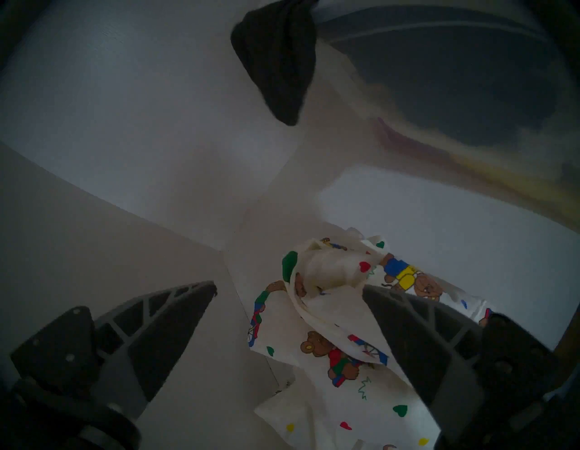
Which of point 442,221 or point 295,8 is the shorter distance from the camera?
Point 295,8 is closer.
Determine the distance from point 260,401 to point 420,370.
About 0.256 metres, straight-line.
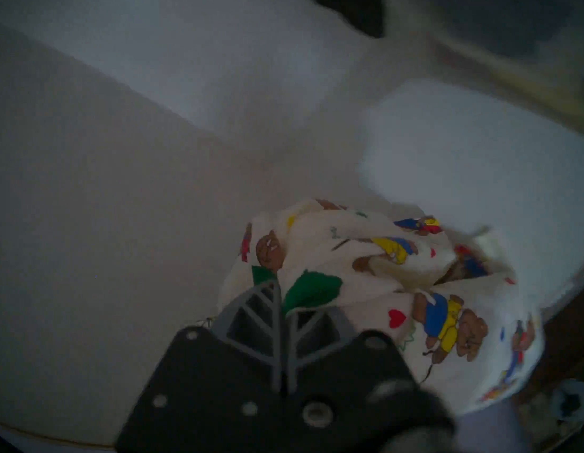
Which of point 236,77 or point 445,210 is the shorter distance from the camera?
Point 445,210 is closer.
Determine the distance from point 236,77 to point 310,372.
About 0.518 metres, straight-line.
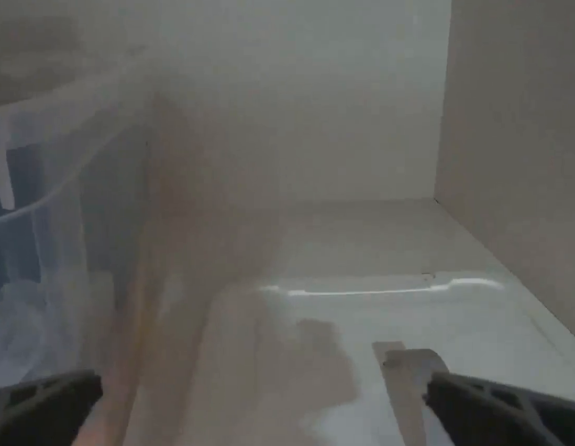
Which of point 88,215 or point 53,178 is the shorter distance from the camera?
Point 53,178 is closer.
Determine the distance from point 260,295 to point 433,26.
About 0.431 metres, straight-line.
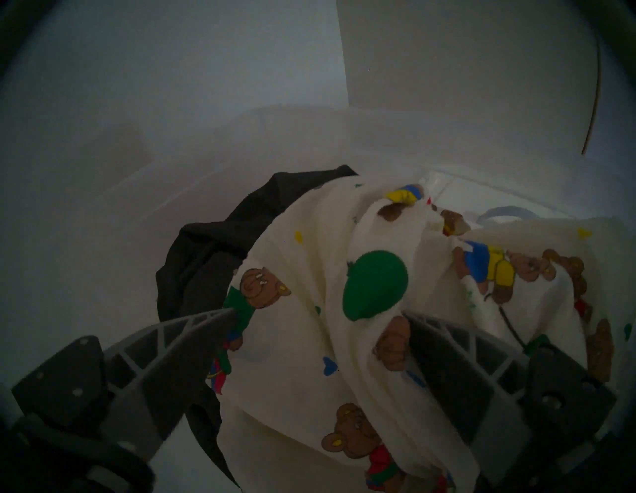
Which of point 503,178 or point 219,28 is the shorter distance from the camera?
Point 219,28 is closer.
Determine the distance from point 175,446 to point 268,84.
About 0.583 metres, straight-line.
